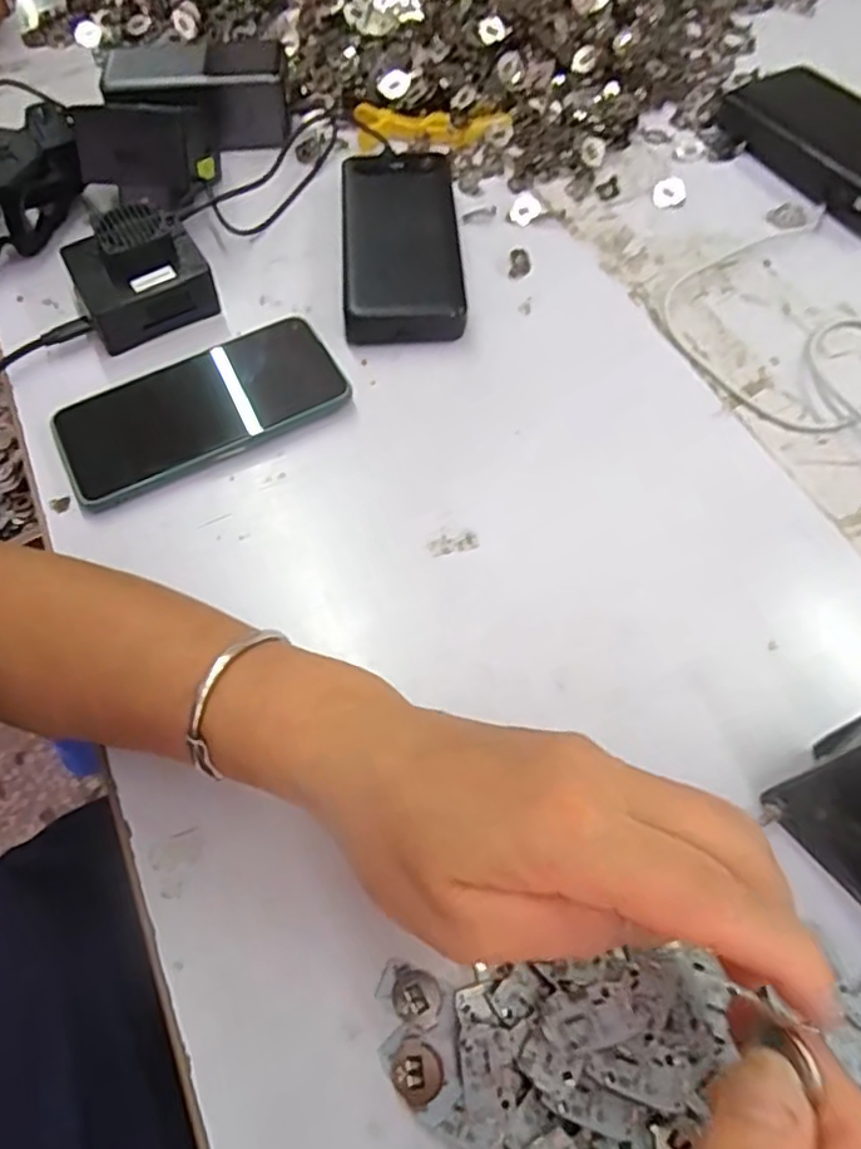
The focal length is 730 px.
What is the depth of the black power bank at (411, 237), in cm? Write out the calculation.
Edge pixels: (390, 152), (400, 344)
Actual size across the view ≈ 12.3 cm
Size in pixels = sqrt((400 - 390)^2 + (344 - 152)^2) = 192 px
Distance = focal length * actual size / size in pixels = 730 * 12.3 / 192 = 46.8 cm
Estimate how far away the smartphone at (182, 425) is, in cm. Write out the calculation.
Edge pixels: (65, 467), (329, 354)
Actual size across the view ≈ 16.5 cm
Size in pixels = sqrt((329 - 65)^2 + (467 - 354)^2) = 287 px
Distance = focal length * actual size / size in pixels = 730 * 16.5 / 287 = 42.0 cm
